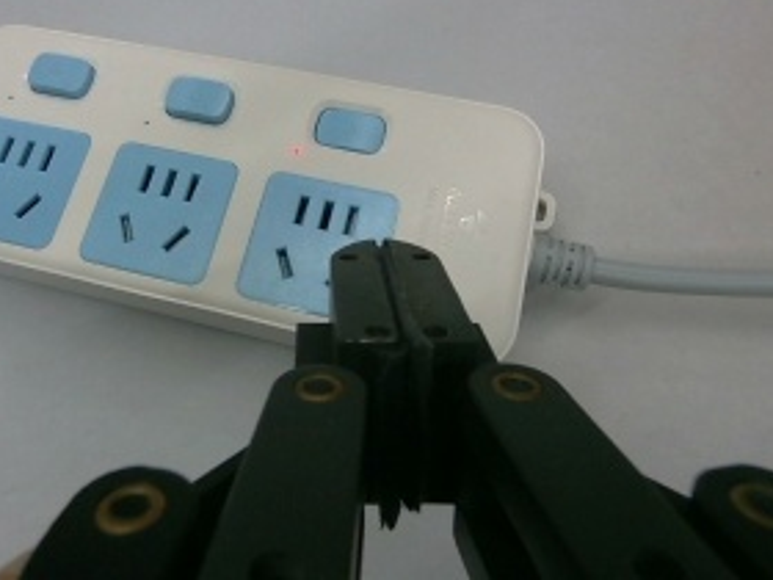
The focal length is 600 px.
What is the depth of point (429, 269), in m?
0.10
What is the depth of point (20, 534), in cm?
15.8
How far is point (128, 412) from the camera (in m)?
0.17
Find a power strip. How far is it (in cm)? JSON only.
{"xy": [153, 178], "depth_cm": 15.7}
